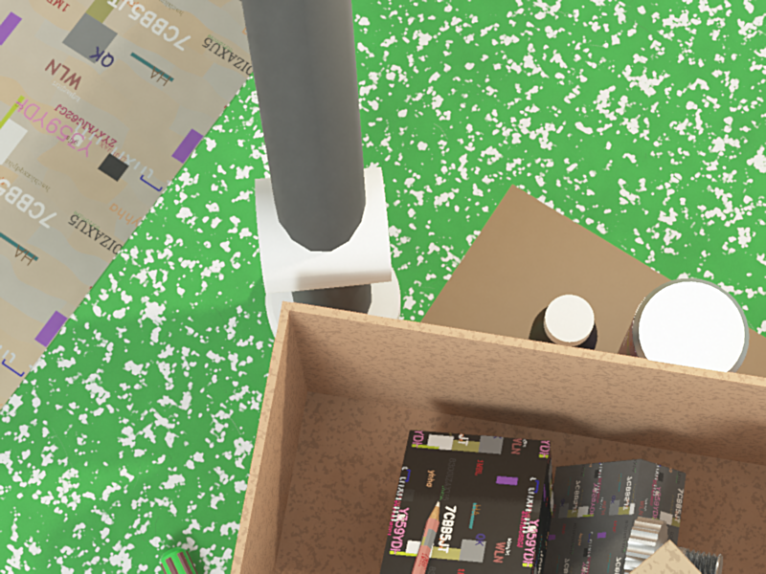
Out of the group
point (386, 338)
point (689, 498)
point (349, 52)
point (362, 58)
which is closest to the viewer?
point (349, 52)

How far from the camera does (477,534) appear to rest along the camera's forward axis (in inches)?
45.94

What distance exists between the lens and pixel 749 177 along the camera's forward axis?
52.96 inches

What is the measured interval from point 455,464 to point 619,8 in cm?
38.4

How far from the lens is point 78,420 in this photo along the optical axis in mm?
1303

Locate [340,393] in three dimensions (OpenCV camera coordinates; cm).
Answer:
(-2.9, 7.3, 129.1)

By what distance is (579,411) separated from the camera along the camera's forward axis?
4.008ft

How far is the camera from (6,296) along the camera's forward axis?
200.0 cm

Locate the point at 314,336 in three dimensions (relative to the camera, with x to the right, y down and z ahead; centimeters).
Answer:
(-4.1, 3.0, 114.4)

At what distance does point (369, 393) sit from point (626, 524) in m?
0.200

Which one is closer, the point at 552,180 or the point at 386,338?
the point at 386,338

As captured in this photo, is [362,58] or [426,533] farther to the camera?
[362,58]

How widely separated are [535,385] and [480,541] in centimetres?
10.2

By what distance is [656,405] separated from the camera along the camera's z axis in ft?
3.831

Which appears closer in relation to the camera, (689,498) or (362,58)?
(689,498)

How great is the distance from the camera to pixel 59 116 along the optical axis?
205.3cm

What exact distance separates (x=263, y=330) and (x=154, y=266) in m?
0.090

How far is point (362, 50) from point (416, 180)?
107 millimetres

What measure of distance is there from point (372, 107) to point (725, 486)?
365mm

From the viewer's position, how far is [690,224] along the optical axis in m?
1.336

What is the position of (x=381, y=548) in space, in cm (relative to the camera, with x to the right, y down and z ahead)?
(-0.1, 17.6, 127.3)

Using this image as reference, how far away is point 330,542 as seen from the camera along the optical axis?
1.274 m

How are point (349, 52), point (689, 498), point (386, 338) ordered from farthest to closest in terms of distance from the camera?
point (689, 498) > point (386, 338) > point (349, 52)
